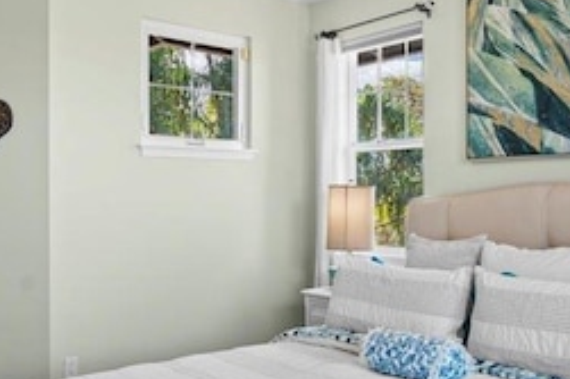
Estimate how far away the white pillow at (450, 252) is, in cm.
333.0
